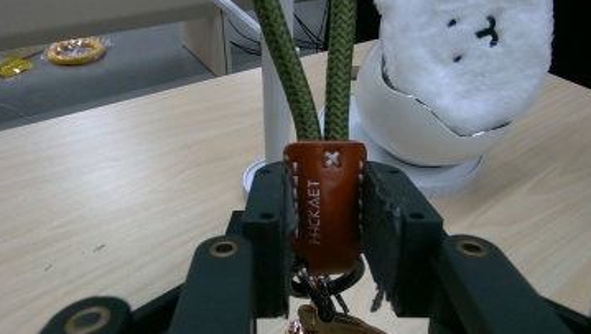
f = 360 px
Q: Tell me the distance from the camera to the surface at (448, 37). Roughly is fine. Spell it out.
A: twenty-six centimetres
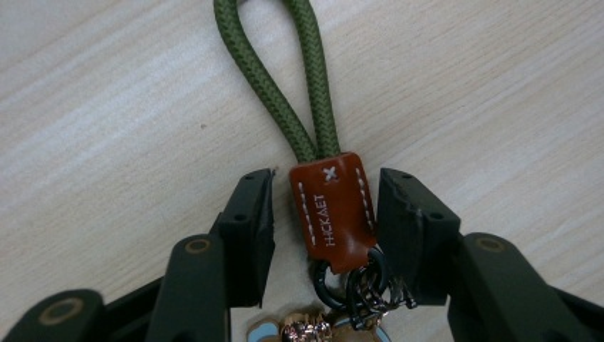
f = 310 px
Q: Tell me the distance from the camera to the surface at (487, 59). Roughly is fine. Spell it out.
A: eleven centimetres
